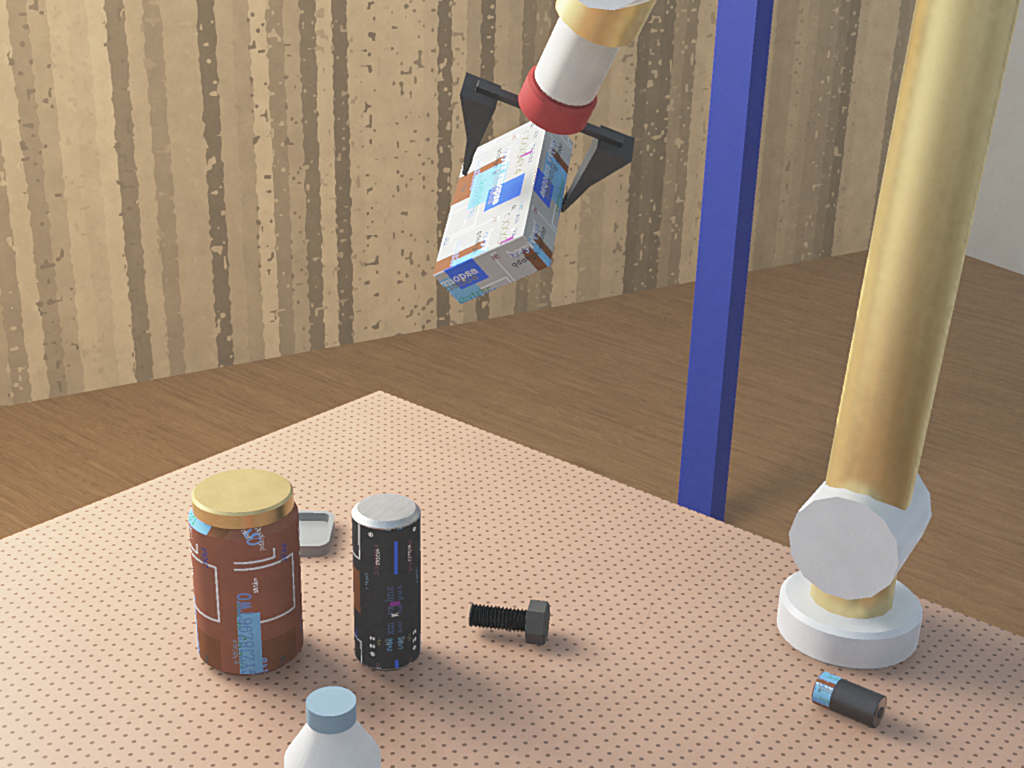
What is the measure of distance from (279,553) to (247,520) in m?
0.040

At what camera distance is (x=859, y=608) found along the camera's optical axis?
3.634 ft

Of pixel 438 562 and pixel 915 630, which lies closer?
pixel 915 630

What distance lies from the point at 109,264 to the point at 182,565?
2.446m

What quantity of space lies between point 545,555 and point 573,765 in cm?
30.0

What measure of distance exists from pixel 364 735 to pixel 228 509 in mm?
252

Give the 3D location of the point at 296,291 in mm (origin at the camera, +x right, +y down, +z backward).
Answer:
(-597, -256, -3821)

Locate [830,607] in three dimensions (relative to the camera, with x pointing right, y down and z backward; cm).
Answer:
(25.8, 18.1, -111.7)

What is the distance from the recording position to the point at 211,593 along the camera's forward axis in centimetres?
104.7

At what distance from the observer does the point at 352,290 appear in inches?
154.05

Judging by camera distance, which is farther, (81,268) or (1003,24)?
(81,268)

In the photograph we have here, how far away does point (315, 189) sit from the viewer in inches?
147.42

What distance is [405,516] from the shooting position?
1.042 meters

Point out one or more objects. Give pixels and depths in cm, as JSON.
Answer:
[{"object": "can", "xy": [387, 581], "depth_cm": 105.1}, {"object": "box", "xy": [504, 213], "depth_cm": 115.0}]

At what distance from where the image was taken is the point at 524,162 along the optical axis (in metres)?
1.186

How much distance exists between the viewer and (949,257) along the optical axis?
3.249 feet

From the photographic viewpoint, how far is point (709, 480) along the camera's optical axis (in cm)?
293.0

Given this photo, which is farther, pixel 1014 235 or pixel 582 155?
pixel 1014 235
